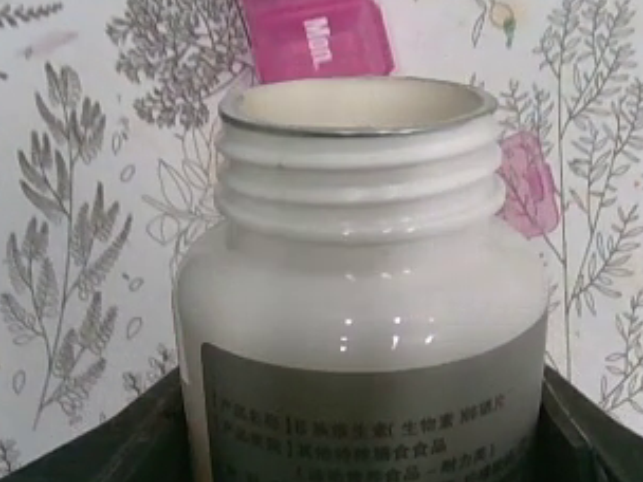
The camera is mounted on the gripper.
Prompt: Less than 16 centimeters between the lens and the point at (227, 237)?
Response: Yes.

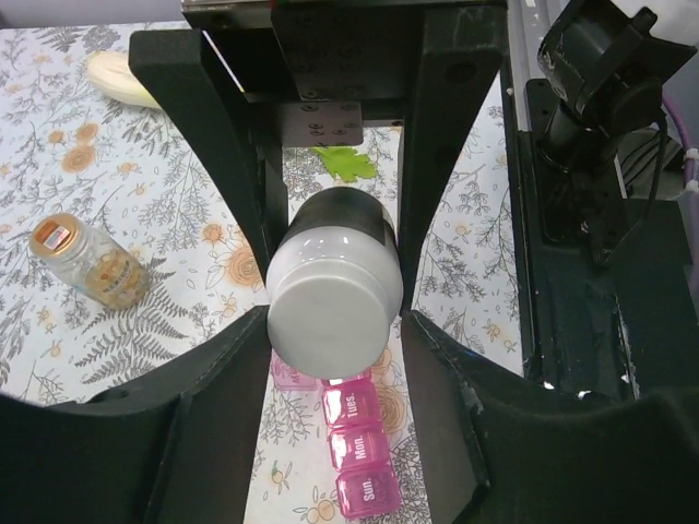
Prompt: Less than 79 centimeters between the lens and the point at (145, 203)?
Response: Yes.

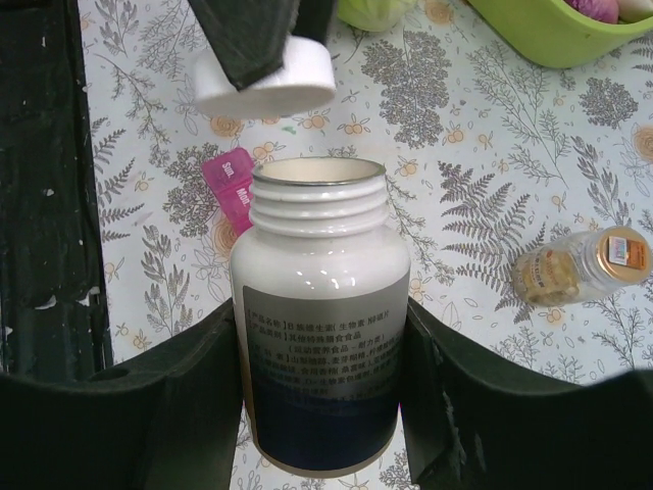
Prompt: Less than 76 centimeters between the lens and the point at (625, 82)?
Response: Yes.

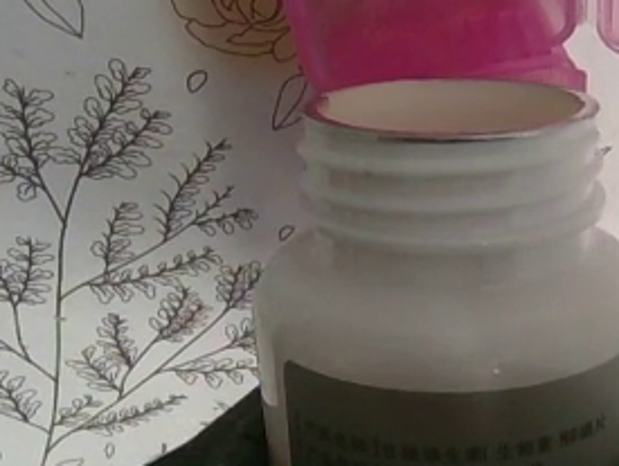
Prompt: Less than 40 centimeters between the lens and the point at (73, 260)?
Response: Yes.

